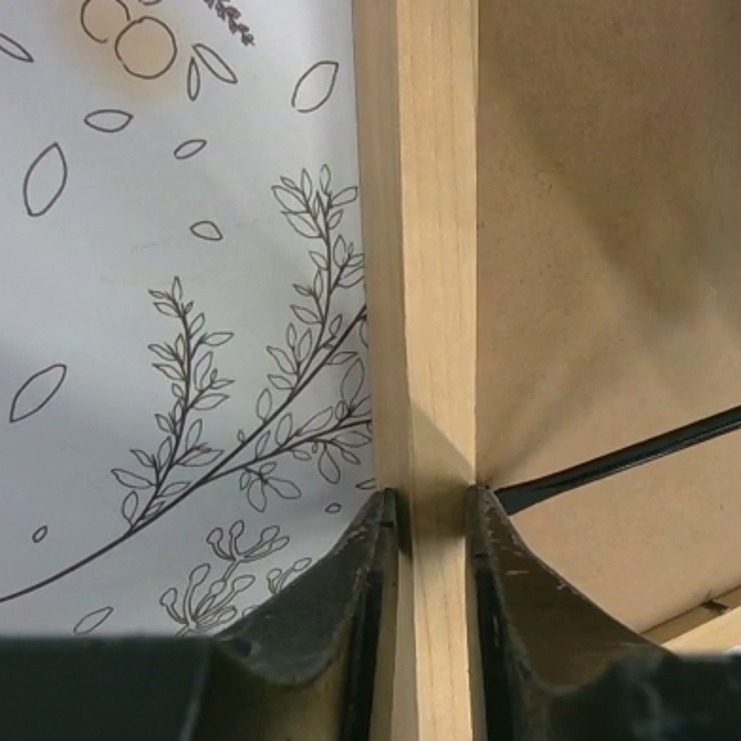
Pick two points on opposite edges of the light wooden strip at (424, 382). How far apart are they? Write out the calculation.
Physical size ≈ 1.9 cm
Edge pixels: (373, 382), (473, 382)
Size in pixels = 473 - 373 = 100 px
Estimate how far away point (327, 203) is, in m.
0.131
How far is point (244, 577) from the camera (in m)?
0.144
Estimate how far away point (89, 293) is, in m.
0.115
